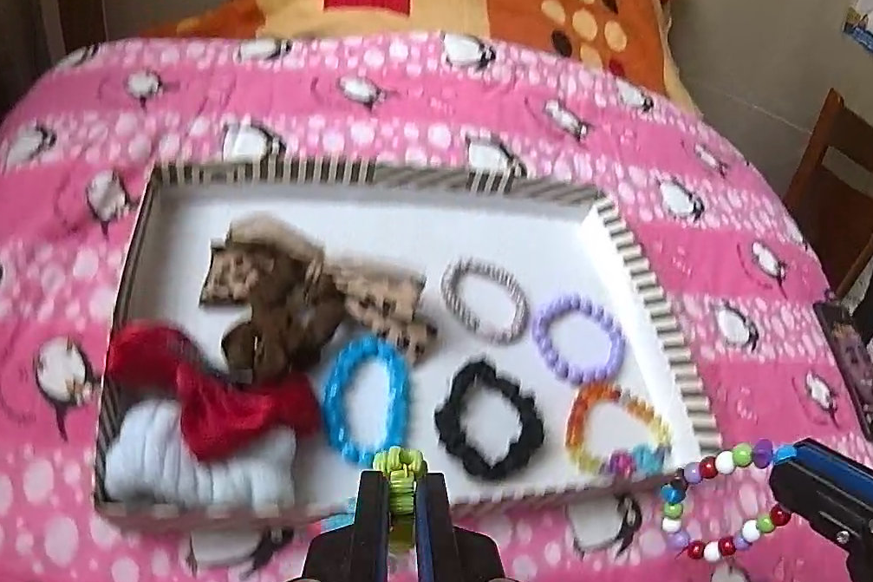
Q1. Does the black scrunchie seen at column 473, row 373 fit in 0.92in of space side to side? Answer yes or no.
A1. No.

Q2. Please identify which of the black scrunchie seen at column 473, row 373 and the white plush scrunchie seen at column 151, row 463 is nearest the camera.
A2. The white plush scrunchie.

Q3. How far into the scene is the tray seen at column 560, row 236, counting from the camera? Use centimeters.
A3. ~38.5cm.

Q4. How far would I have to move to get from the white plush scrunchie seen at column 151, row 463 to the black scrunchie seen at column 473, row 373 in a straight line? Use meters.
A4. ~0.173m.

